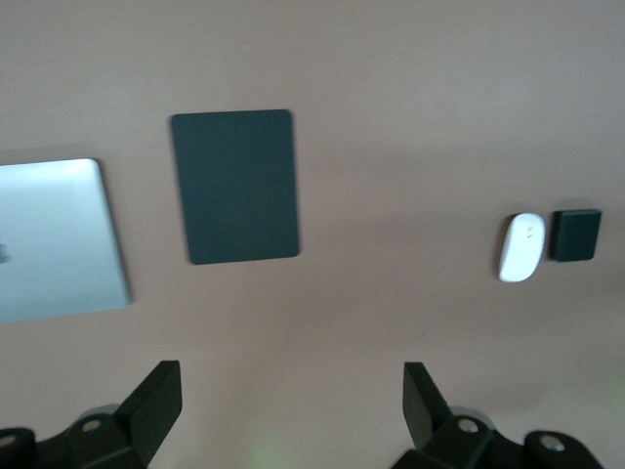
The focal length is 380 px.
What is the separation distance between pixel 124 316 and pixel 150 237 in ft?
0.419

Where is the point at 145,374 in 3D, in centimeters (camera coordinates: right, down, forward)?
(-26.3, 21.1, 58.3)

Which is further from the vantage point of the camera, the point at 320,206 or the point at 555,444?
the point at 320,206

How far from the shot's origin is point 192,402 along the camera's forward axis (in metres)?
0.607

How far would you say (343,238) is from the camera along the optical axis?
22.34 inches

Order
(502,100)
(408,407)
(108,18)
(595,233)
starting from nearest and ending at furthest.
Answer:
(408,407)
(108,18)
(502,100)
(595,233)

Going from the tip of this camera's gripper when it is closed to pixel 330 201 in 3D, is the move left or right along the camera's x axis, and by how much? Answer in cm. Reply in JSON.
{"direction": "right", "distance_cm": 3.2}

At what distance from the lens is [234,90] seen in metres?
0.493

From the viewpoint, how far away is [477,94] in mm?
537

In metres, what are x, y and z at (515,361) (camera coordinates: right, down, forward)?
(0.357, 0.219, 0.672)

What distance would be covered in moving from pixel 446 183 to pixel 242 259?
12.74 inches

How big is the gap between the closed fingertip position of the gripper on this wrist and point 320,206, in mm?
400

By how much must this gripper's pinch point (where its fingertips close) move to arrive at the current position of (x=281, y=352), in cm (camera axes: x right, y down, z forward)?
(-4.4, 11.9, 44.0)

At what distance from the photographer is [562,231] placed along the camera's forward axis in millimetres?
597

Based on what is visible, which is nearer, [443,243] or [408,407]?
[408,407]

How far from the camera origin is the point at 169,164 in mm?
506

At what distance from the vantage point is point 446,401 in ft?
2.214

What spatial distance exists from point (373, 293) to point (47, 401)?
527mm

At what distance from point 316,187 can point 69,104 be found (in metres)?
0.333

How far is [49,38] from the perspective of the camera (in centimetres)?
45.1

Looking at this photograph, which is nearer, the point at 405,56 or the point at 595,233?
the point at 405,56

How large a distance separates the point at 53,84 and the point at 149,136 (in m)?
0.125

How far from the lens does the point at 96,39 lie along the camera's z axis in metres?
0.457

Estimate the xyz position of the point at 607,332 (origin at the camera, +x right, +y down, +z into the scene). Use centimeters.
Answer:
(53.3, 17.1, 68.3)

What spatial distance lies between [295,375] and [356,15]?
0.538 meters

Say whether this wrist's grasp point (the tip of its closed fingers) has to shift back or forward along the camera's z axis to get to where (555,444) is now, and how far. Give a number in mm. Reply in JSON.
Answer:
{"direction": "back", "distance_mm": 68}

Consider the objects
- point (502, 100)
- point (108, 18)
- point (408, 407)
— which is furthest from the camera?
point (502, 100)
